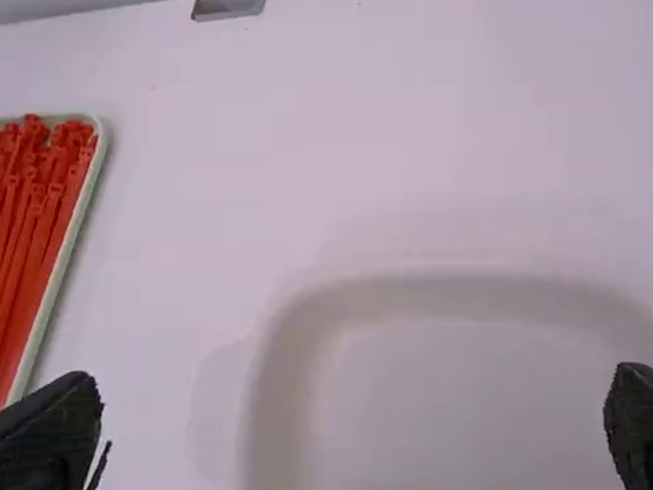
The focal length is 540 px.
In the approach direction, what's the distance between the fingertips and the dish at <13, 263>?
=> Roughly 23.1 centimeters.
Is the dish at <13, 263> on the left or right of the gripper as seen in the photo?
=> Left.
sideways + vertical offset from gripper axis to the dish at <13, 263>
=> Left by 22.7 centimeters / down by 12.1 centimeters.
